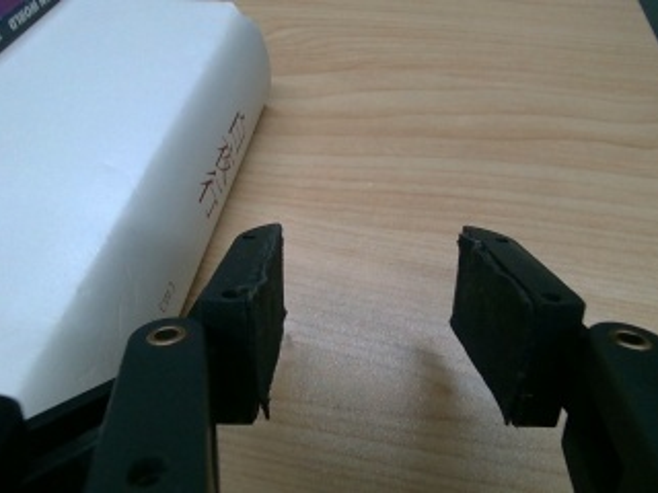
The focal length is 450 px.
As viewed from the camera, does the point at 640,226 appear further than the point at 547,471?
Yes

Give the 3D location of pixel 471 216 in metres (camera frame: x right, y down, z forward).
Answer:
(0.046, -0.010, 0.144)

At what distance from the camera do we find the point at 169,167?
10.9cm

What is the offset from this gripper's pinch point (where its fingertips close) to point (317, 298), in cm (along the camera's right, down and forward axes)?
(-1.3, 0.8, 1.4)

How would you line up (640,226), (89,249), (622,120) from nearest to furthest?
(89,249)
(640,226)
(622,120)

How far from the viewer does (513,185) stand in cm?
15.2

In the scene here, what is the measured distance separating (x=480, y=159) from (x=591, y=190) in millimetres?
39

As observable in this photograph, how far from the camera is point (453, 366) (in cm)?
11.5

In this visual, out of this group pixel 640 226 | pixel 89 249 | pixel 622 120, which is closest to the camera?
pixel 89 249

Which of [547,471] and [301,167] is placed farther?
[301,167]

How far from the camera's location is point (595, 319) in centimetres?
12.3

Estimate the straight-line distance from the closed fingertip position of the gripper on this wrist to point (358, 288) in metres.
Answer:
0.017

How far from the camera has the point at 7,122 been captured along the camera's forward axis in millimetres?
112

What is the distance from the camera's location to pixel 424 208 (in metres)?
0.146

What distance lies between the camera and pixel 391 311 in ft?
0.409

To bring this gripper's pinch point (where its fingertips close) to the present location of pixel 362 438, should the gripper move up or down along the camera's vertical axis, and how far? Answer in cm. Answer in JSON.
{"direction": "down", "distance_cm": 3.9}

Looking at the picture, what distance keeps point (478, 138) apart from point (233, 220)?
0.095m

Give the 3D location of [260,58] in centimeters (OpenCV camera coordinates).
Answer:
(-2.3, -6.4, 15.3)

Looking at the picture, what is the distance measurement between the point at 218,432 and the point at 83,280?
0.155 feet

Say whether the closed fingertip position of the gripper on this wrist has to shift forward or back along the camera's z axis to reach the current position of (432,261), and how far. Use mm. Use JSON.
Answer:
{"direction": "forward", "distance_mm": 22}

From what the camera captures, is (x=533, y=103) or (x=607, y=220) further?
(x=533, y=103)

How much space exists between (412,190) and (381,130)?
3.2 centimetres

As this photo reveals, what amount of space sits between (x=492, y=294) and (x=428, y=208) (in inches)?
2.65

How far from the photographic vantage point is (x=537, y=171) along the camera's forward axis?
15.6cm

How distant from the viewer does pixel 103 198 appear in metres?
0.099

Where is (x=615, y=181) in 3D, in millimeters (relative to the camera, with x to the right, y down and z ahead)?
(100, -23, 154)

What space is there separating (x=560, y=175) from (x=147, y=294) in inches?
5.46
